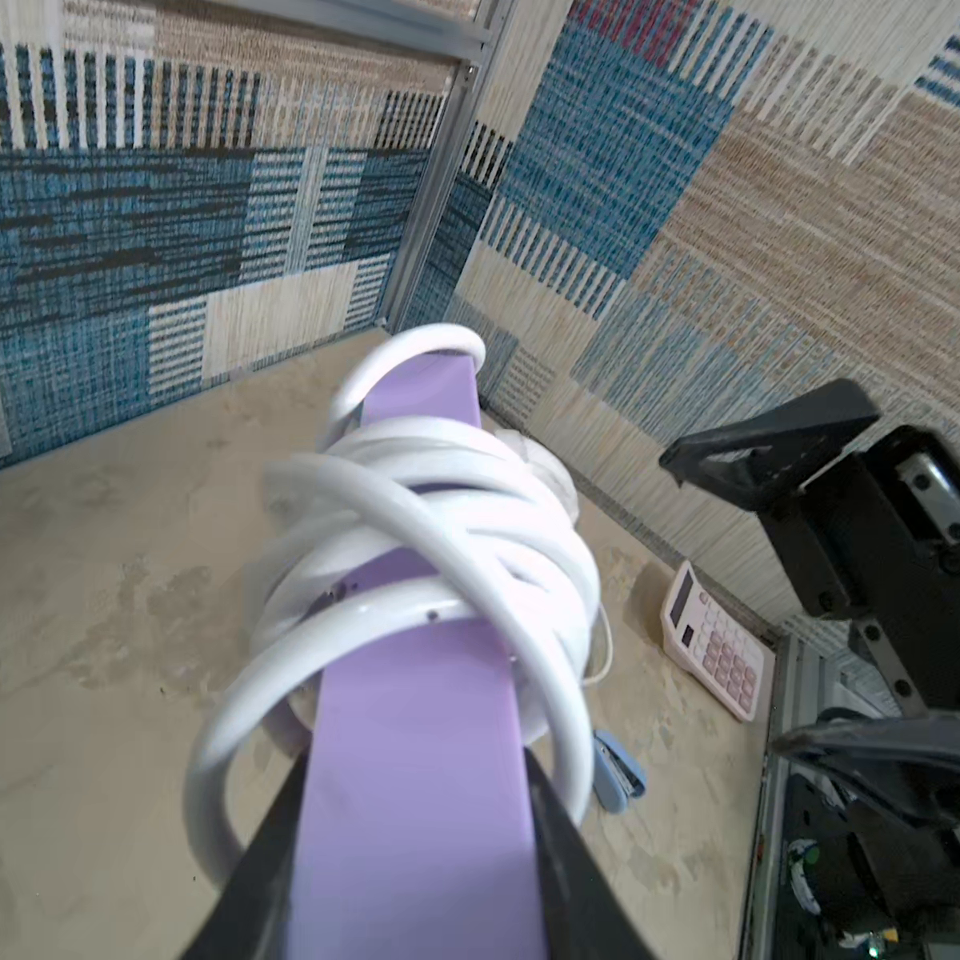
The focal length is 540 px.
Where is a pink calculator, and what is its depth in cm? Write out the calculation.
Pixel: (711, 645)
Endpoints: (666, 595), (758, 697)
Size in pixels = sqrt((758 - 666)**2 + (697 - 595)**2) = 137 px
Physical size ~ 14.9 cm
Depth = focal length * physical size / size in pixels = 540 * 14.9 / 137 = 58.7 cm
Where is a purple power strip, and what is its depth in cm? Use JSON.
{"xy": [413, 854], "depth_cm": 7.0}
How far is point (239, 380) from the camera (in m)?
0.665
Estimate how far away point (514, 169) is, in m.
0.689
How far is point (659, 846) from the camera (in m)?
0.467
